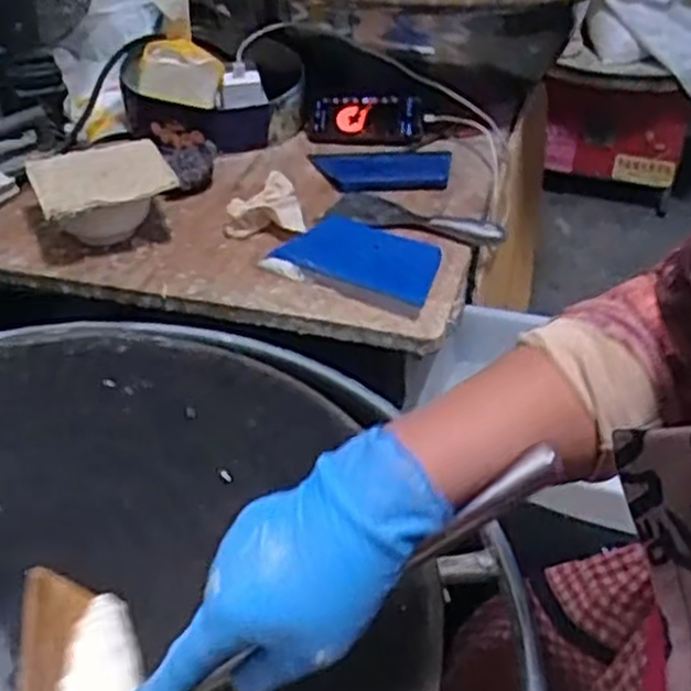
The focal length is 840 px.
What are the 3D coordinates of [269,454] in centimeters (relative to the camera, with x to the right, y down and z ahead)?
(-6.0, 8.6, 65.9)

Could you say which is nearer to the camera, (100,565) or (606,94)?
(100,565)

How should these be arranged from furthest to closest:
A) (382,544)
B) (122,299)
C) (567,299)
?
(567,299)
(122,299)
(382,544)

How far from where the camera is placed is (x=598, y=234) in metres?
2.068

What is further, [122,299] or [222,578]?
[122,299]

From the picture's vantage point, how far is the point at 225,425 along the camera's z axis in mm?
686

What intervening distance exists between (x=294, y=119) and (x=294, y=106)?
17 millimetres

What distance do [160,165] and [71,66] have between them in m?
0.582

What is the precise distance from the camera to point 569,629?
575mm

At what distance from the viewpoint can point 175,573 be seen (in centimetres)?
56.6

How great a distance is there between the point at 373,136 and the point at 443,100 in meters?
0.123

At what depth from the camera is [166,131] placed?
1.113 meters

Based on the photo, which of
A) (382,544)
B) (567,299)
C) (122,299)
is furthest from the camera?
(567,299)

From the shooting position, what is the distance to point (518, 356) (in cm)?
41.8

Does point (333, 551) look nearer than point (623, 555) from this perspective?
Yes

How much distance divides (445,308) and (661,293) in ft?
1.472

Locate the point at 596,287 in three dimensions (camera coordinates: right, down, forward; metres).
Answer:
(0.618, -0.143, 2.085)

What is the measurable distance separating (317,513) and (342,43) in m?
0.969

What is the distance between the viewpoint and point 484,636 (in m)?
0.624

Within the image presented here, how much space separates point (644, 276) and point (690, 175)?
1846 mm

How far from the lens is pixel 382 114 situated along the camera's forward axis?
1.167 m

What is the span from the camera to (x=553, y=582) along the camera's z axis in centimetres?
59.8

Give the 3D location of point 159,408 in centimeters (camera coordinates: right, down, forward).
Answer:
(-15.5, 5.2, 69.9)
